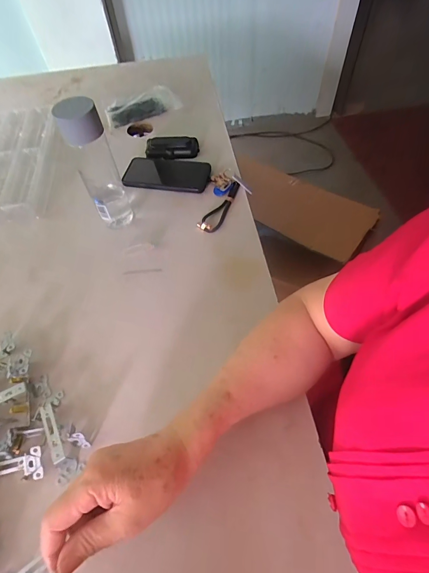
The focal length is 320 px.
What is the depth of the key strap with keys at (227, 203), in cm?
58.6
